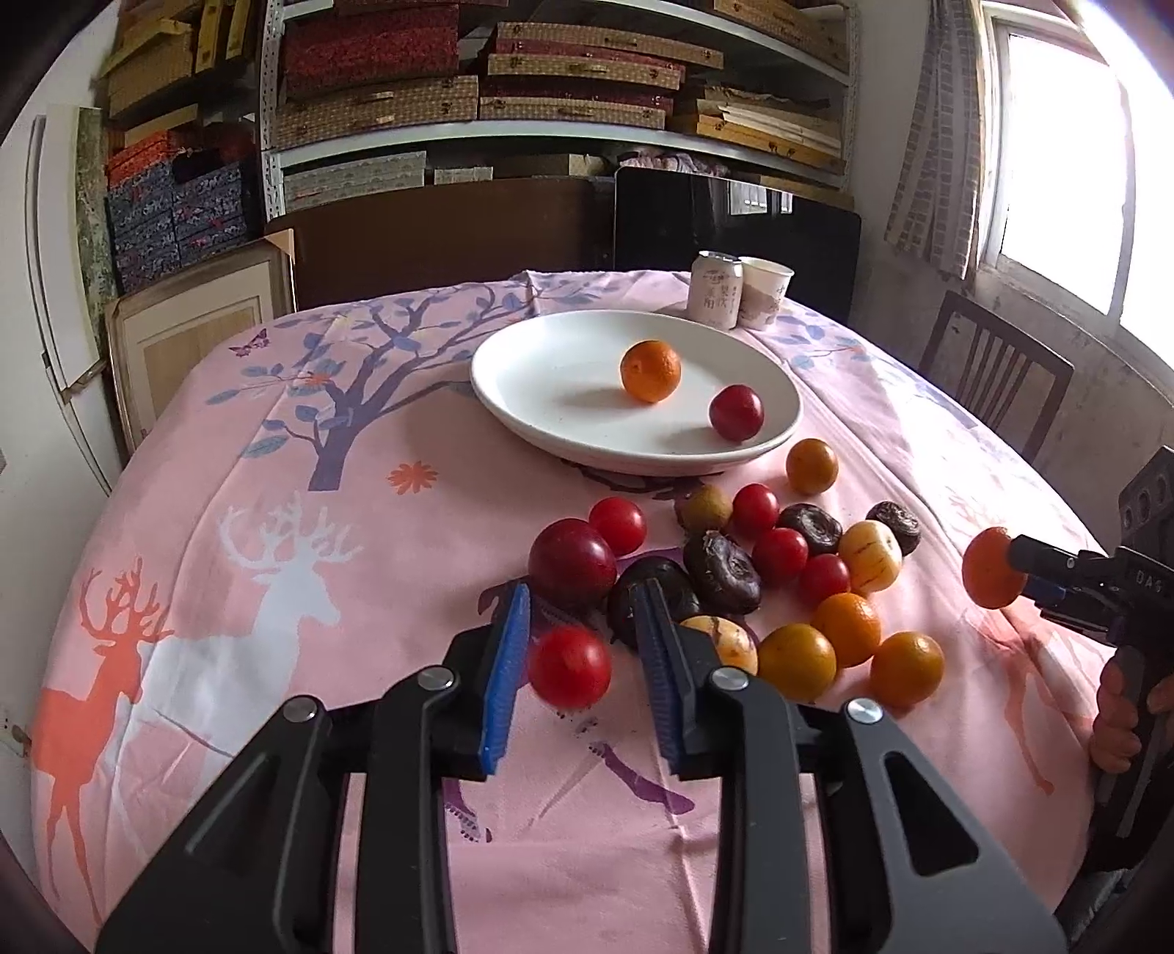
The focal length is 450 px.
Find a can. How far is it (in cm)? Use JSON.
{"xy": [715, 282], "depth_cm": 47.1}
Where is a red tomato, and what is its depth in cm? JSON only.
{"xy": [617, 518], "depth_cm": 22.3}
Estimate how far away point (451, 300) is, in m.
0.530
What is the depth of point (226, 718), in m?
0.136
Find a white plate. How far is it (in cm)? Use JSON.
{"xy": [548, 372], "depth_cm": 37.2}
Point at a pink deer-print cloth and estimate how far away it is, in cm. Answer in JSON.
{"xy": [323, 508], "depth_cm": 24.5}
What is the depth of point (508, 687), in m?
0.087
